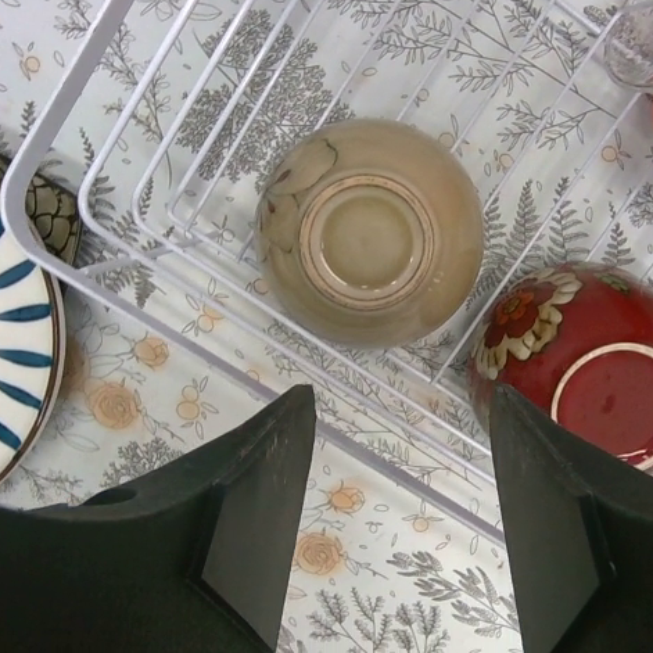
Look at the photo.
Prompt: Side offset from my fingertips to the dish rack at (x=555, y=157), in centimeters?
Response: right by 8.1 centimeters

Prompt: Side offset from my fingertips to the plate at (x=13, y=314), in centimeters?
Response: left by 19.6 centimeters

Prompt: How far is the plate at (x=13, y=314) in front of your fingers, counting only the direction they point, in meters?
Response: about 0.096 meters

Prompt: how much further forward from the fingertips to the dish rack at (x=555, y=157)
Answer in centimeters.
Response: about 17.7 centimeters

